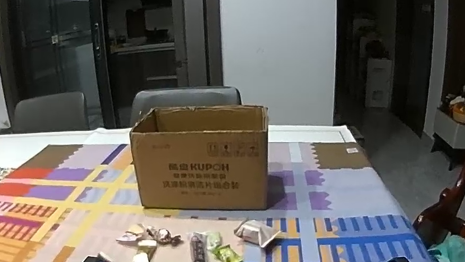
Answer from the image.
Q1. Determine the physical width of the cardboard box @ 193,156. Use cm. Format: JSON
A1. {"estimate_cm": 22.9}

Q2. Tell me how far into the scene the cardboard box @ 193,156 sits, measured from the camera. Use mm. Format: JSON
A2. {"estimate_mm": 535}

